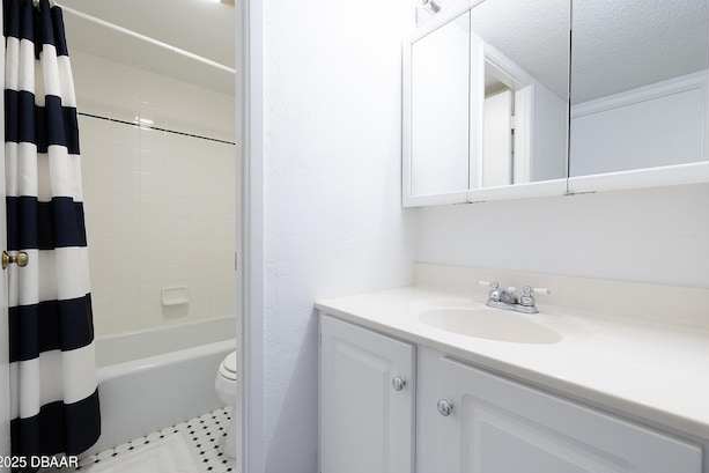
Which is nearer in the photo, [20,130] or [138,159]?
[20,130]

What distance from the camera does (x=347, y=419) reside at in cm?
87

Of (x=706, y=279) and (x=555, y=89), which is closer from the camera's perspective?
(x=706, y=279)

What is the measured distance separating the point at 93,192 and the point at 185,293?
887mm

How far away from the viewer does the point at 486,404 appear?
1.89 ft

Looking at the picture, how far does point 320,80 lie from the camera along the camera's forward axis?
3.32 feet

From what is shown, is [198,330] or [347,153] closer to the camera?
[347,153]

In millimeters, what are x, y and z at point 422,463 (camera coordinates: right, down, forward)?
(160, 534, 699)

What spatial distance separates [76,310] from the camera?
1.25 metres

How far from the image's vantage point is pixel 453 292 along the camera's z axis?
1.20 m

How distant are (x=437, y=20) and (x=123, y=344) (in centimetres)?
254

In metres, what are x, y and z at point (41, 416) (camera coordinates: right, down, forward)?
(-1.27, 0.73, 1.20)

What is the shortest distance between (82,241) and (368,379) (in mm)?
1359

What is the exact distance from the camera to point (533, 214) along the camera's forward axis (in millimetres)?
1028

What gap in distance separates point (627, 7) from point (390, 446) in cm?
130

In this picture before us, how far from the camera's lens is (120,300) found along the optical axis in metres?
1.99

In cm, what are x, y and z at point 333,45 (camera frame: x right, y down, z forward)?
(-7, -67, 104)

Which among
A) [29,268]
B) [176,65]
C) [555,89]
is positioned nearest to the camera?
[555,89]

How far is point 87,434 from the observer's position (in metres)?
1.26

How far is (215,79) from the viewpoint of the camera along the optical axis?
2184 millimetres

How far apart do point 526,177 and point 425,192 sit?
374 millimetres

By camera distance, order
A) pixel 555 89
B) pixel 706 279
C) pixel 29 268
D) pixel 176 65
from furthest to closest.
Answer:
1. pixel 176 65
2. pixel 29 268
3. pixel 555 89
4. pixel 706 279

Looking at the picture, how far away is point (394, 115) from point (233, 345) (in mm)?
1618
